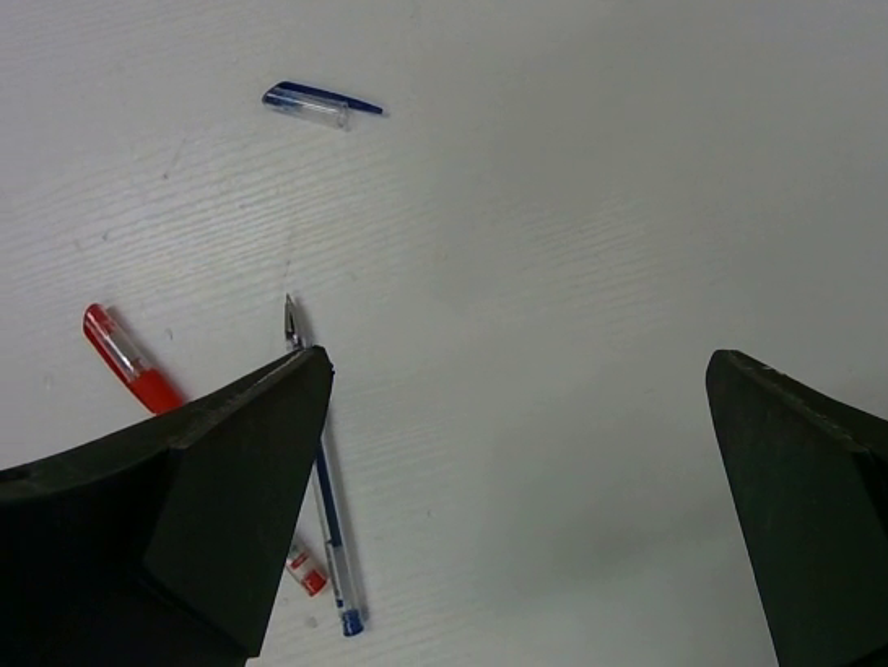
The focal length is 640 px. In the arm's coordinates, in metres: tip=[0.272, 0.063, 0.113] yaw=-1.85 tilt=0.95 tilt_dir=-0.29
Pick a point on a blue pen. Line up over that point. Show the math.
Blue pen: at (342, 573)
Where the gripper would land: (513, 352)
Gap right in the image ≈ -0.069 m
Gap up in the image ≈ -0.087 m
Image right, in the arm's axes = (cos(yaw), sin(yaw)) = (cos(-1.85), sin(-1.85)) = (-0.276, -0.961)
Image up, in the arm's axes = (-sin(yaw), cos(yaw)) = (0.961, -0.276)
Move = gap right · image right + gap up · image up = -0.069 · (-0.276, -0.961) + (-0.087) · (0.961, -0.276) = (-0.065, 0.090) m
Target = tip + move = (0.272, 0.063) + (-0.065, 0.090) = (0.207, 0.153) m
Length of the move = √((-0.065)² + 0.090²) = 0.111 m
Lined up before moving (within 0.02 m)? 0.111 ≥ 0.02, so no
